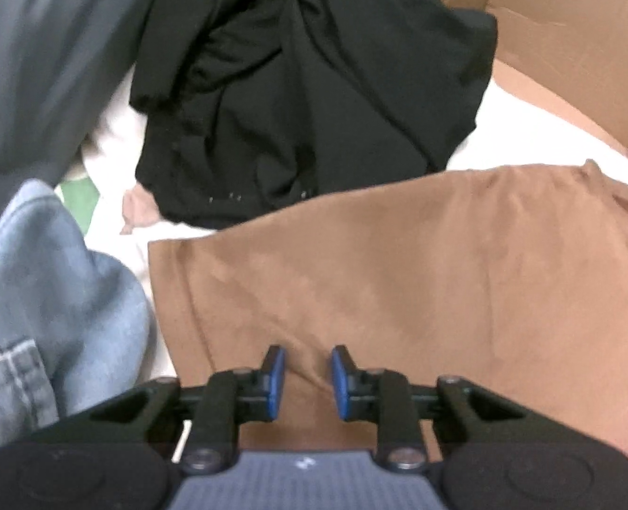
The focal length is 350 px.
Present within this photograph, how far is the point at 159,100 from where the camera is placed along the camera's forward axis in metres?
0.21

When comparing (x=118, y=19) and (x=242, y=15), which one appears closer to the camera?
(x=118, y=19)

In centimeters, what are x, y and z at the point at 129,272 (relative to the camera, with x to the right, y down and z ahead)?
(-9.3, 0.8, 15.9)

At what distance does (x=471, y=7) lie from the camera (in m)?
0.37

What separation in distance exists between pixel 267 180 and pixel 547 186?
210 millimetres

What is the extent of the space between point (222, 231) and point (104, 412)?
0.402 ft

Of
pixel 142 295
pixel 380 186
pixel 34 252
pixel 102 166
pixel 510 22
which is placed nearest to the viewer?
pixel 34 252

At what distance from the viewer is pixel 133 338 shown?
145 millimetres

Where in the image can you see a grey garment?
(18, 62)

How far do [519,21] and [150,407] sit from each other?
550mm

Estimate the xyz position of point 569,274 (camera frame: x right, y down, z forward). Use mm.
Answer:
(178, 12, 198)

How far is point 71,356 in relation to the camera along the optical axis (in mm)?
123

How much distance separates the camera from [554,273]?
19.6 centimetres

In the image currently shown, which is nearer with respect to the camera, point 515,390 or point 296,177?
point 515,390

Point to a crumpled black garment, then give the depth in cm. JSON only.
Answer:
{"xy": [309, 85], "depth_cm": 19.9}

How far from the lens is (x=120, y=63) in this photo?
0.21 metres

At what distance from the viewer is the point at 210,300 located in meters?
0.17

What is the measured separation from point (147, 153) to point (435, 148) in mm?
198

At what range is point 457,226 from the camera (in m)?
0.19
